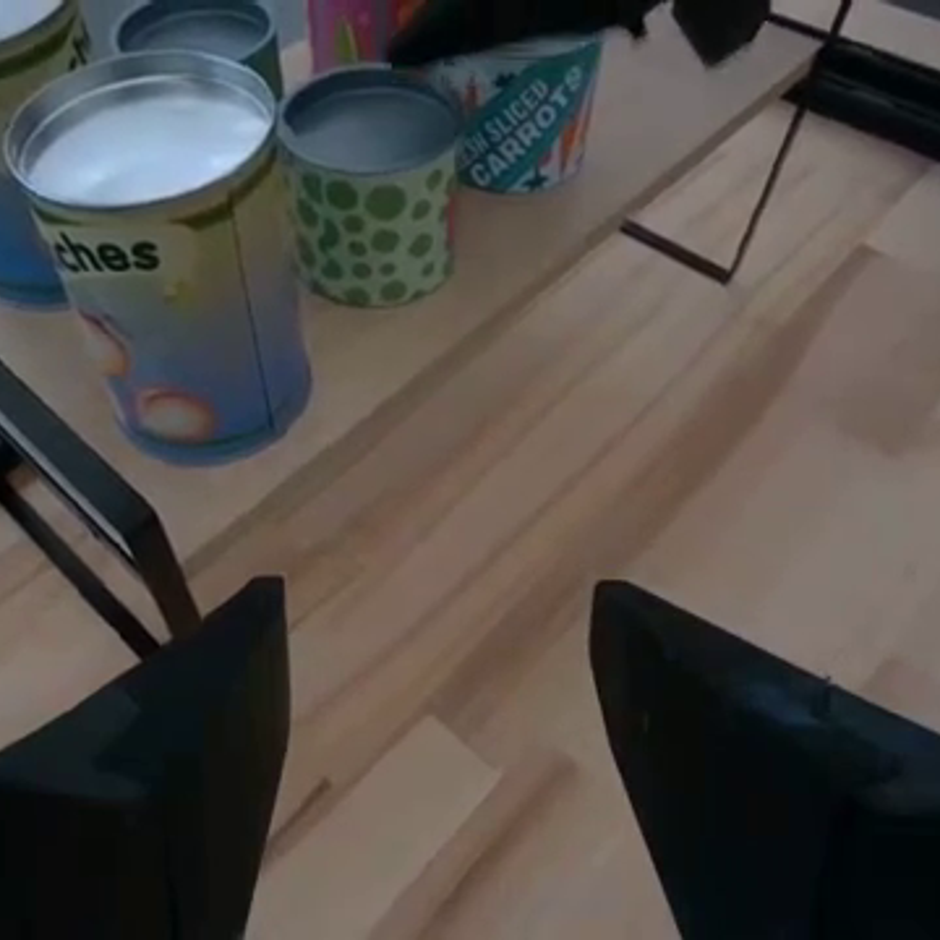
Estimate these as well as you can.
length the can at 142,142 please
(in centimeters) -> ~11.5 cm
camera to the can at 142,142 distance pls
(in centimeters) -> ~20.8 cm
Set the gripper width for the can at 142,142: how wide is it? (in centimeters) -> ~6.0 cm
